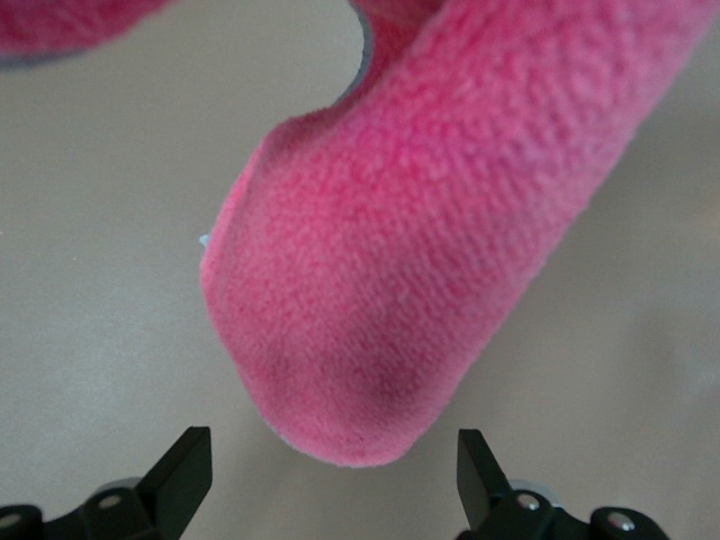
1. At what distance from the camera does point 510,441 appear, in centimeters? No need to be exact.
Its depth is about 39 cm.
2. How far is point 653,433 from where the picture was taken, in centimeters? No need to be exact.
Looks like 44 cm.
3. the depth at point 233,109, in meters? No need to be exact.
I'd say 0.38 m.
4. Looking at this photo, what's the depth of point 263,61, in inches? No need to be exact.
16 in, roughly.
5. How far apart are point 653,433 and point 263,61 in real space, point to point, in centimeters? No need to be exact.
Roughly 53 cm.
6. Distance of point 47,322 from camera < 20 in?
Yes.
